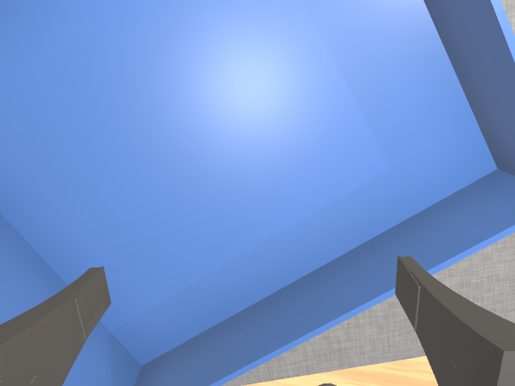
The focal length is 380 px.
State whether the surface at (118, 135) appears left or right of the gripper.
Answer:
I'm going with left.
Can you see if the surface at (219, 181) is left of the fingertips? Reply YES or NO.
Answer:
YES
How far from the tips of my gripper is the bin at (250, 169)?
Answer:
14.5 centimeters from the fingertips.
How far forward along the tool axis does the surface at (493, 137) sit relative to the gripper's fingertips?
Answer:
13.5 centimeters from the fingertips.
